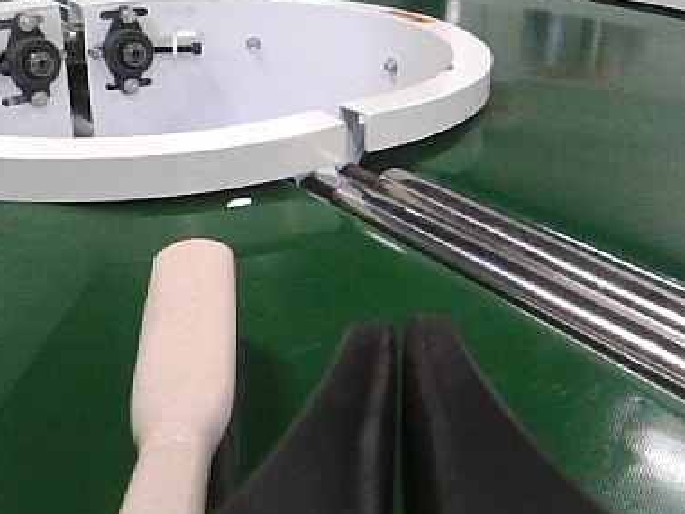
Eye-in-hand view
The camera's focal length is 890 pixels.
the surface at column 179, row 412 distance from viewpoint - 31.1 centimeters.
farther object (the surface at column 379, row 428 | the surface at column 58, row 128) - The surface at column 58, row 128.
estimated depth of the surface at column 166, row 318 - 37.5 centimeters.
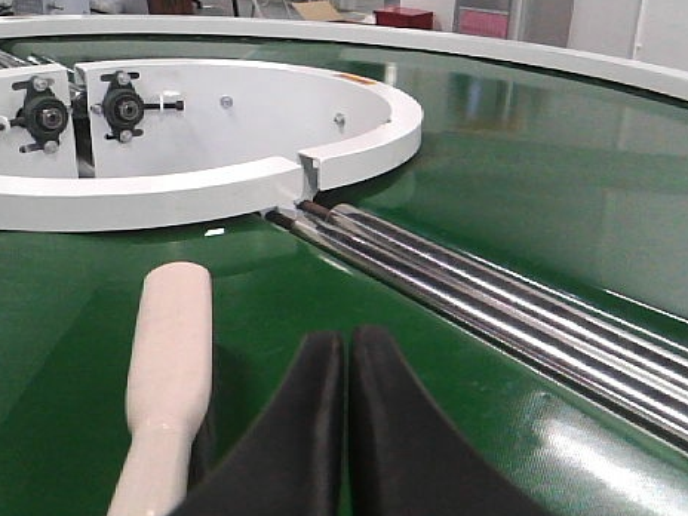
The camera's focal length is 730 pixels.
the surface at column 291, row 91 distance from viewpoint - 108.3 centimeters.
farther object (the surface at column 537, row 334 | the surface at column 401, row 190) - The surface at column 401, row 190.
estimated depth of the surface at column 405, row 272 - 56.4 centimeters.
